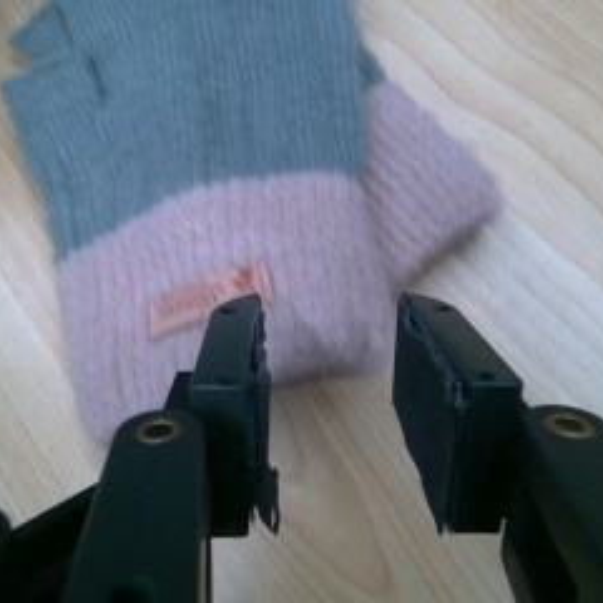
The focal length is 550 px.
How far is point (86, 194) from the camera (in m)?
0.161
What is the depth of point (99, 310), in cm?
15.2
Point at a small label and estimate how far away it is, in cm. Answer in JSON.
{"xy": [182, 307], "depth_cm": 14.1}
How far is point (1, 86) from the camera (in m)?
0.183
